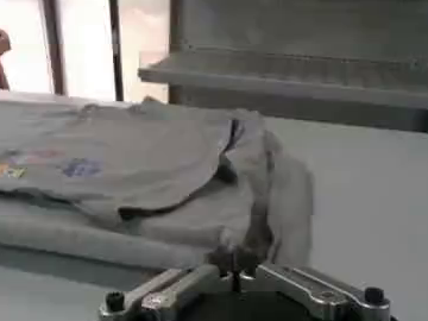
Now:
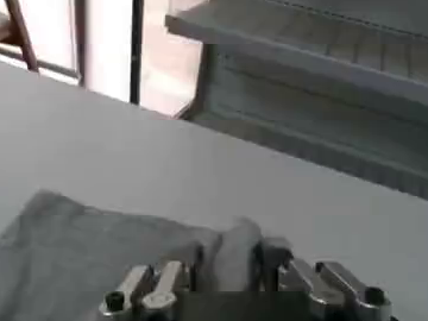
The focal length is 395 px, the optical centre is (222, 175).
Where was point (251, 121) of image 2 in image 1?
hidden
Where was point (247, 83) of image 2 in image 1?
hidden
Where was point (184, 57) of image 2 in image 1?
hidden
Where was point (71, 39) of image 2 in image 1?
hidden
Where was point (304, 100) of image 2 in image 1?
hidden
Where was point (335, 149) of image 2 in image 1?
hidden
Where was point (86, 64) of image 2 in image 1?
hidden
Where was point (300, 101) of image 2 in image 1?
hidden
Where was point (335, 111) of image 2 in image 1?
hidden
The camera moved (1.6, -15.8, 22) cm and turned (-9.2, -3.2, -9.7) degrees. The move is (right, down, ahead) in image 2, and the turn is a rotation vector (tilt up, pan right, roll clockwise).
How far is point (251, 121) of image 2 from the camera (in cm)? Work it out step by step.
Same point in image 1: hidden, so can't triangulate
Estimated depth ~ 124.1 cm
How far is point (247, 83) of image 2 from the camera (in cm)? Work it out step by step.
Same point in image 1: hidden, so can't triangulate
Estimated depth ~ 126.3 cm
